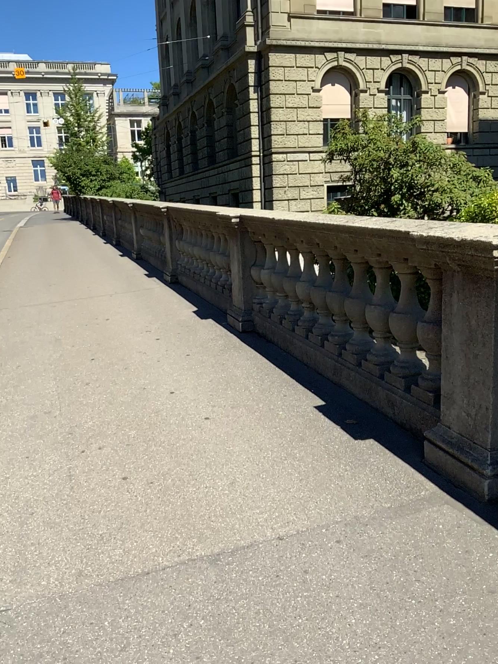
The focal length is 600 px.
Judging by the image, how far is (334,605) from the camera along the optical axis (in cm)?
192

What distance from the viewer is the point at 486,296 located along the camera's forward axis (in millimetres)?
2349

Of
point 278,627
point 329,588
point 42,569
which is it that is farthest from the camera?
point 42,569

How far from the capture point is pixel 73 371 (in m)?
4.37

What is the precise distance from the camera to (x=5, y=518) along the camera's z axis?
2557 mm

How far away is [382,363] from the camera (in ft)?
11.2

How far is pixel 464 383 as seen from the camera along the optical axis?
99.6 inches

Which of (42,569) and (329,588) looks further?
(42,569)

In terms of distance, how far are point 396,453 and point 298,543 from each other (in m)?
0.89

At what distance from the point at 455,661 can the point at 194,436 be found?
185cm

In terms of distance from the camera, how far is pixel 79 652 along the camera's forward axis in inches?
70.4

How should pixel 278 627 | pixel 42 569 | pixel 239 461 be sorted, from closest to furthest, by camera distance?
pixel 278 627, pixel 42 569, pixel 239 461

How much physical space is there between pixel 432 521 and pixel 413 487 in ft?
0.87

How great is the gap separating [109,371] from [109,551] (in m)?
2.20

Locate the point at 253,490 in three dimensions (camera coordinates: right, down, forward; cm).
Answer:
(2, 70, 266)

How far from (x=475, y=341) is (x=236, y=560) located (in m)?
1.27

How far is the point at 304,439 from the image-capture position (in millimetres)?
3149

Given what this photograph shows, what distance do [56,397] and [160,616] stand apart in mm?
2294

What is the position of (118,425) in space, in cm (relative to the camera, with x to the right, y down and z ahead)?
(-76, 54, 348)

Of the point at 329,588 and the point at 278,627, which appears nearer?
the point at 278,627

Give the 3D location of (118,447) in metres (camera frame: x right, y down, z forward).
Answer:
(-0.70, 0.62, 3.19)

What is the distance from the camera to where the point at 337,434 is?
10.5 feet

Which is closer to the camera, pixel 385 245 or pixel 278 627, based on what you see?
pixel 278 627
